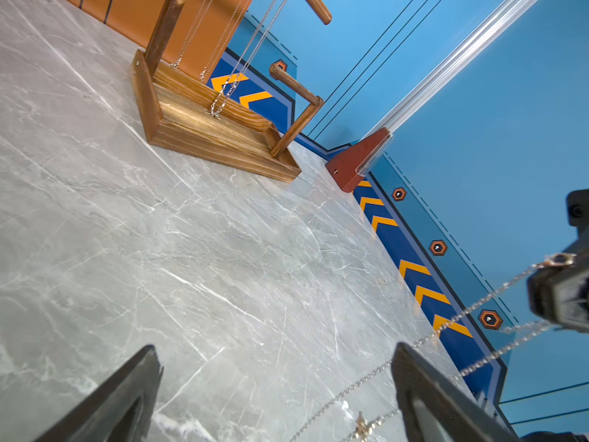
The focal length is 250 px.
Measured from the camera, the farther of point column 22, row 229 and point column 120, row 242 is point column 120, row 242.
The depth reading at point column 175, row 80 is 0.39 meters.
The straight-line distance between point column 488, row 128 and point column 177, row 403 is 0.90 meters.
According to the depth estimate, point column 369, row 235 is 0.72 meters from the camera.
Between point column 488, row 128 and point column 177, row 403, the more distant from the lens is point column 488, row 128.
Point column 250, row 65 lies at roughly 0.57 meters from the camera.
